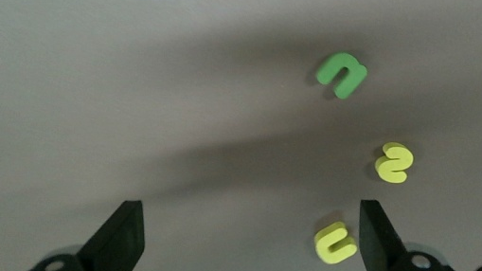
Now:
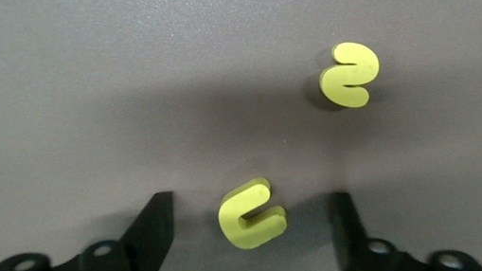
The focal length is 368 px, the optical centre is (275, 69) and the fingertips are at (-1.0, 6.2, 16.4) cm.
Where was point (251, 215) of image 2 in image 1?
[335, 245]
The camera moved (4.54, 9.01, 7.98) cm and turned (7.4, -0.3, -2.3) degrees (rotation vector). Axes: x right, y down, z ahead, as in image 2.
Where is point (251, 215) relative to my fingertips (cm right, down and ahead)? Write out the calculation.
In image 1: (335, 245)
Lens distortion: small
Without the rotation = (335, 245) rotated by (-7.4, 0.3, 2.3) degrees = (333, 310)
Shift in y = 310 - 215 = 95 px
Pixels from centre = 310 - 69 = 241 px
Depth = (focal length * move down - pixels from centre * move ahead) / shift = (368 * 9.01 - 241 * 7.98) / 95 = (3315.68 - 1923.18) / 95 = 1392.5 / 95 = 14.7 cm
Right of the camera = (x - centre x) * depth / focal length = (251 - 275) * 14.7 / 368 = -1.0 cm
Down from the camera = (y - centre y) * depth / focal length = (215 - 69) * 14.7 / 368 = 5.8 cm
From the fingertips = (right, down, depth) - fingertips = (-1.0, 5.8, 14.7) - (-1.0, 6.2, 16.4) = (0.0, -0.4, -1.7) cm
Would closing now pinch that exact spot? yes
